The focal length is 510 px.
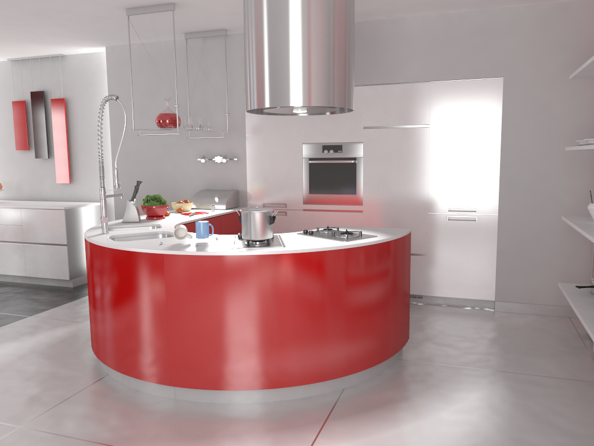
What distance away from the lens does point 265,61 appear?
2780 millimetres

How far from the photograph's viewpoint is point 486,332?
159 inches

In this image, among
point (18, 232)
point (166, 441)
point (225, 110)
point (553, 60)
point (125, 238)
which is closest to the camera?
point (166, 441)

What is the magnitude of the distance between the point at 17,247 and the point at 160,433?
4.04 meters

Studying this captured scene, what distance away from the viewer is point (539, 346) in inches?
147

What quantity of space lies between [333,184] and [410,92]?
1101mm

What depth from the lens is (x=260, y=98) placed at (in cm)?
283

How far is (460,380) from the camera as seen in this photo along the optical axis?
3191 millimetres

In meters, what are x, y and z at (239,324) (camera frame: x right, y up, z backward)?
(-0.32, -0.56, -2.82)

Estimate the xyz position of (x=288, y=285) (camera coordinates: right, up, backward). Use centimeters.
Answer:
(-5, -34, -283)

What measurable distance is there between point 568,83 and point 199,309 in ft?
11.4

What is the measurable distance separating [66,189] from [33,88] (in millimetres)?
1283

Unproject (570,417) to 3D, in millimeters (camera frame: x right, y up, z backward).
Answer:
(1445, -1028, -2718)

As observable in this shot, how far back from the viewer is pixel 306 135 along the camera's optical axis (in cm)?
498

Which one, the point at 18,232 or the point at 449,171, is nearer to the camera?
the point at 449,171

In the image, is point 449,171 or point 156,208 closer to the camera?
point 156,208

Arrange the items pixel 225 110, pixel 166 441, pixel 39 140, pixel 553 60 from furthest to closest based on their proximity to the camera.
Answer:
pixel 39 140, pixel 225 110, pixel 553 60, pixel 166 441

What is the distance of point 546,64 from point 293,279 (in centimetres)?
297

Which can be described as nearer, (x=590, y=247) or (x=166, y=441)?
(x=166, y=441)

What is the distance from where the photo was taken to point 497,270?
4558mm

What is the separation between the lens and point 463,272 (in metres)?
4.66

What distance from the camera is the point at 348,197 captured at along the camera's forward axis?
492 cm

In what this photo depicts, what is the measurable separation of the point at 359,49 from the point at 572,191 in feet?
7.27
